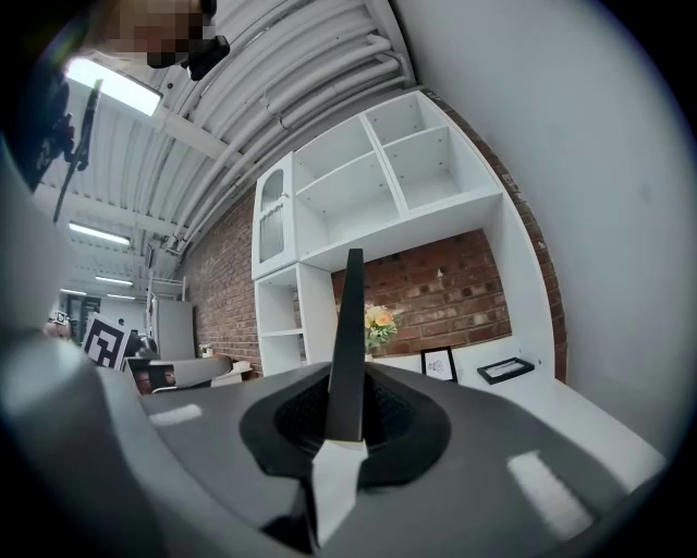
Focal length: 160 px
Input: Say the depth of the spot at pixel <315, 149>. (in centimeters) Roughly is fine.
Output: 72 centimeters
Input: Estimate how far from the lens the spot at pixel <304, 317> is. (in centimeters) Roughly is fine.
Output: 54 centimeters
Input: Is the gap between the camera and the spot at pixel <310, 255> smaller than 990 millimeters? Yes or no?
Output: Yes
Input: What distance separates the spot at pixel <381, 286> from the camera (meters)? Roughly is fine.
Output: 0.75 meters
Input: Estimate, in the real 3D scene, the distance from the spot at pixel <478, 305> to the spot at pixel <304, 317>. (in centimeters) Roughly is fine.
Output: 67 centimeters
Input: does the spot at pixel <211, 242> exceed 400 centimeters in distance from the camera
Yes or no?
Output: No
